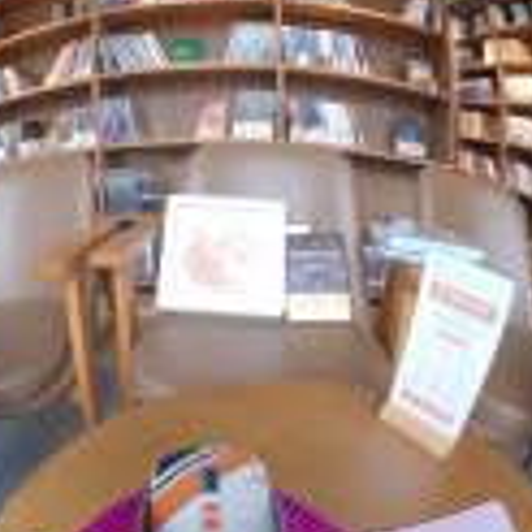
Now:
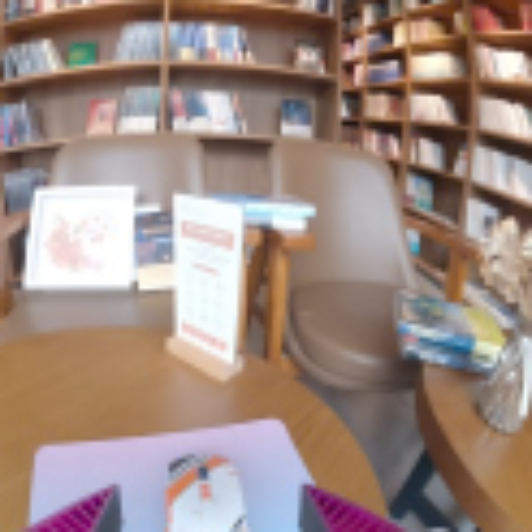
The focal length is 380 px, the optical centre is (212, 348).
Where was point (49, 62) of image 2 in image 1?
[153, 57]
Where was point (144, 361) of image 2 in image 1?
[359, 429]
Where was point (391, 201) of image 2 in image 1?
[520, 238]
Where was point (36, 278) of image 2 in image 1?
[171, 298]
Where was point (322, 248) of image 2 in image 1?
hidden
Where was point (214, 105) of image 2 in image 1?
[331, 116]
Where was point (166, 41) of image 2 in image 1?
[280, 44]
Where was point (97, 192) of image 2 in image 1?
[241, 206]
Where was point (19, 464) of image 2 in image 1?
out of view
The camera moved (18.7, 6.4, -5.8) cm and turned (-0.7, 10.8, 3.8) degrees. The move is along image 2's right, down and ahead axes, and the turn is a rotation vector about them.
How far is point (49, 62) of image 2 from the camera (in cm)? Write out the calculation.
Same point in image 1: (153, 57)
Lens distortion: too large to triangulate
Depth by eye ≈ 130.7 cm
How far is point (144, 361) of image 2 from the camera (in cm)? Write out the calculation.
Same point in image 1: (359, 429)
Lens distortion: too large to triangulate
Depth by eye ≈ 49.9 cm
